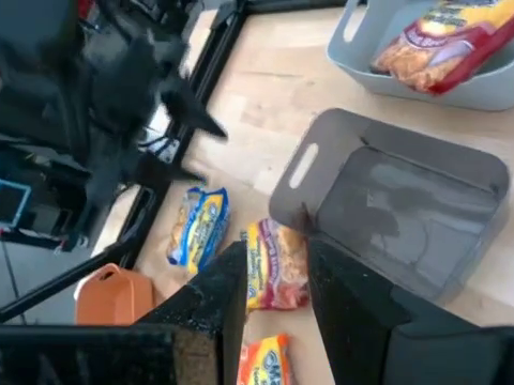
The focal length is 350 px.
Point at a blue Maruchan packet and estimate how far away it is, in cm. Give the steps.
Position in the image: (199, 230)
Endpoints: (186, 268), (213, 191)
Apparent size = √((213 − 186)² + (268 − 191)²) = 82 px
Real size ≈ 12.4 cm
Depth = focal length × real size / apparent size = 350 × 12.4 / 82 = 52.9 cm
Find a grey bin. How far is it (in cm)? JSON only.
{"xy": [494, 91], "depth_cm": 29.7}
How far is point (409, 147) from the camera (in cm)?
34.5
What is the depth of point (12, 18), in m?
0.222
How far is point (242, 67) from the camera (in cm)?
63.1
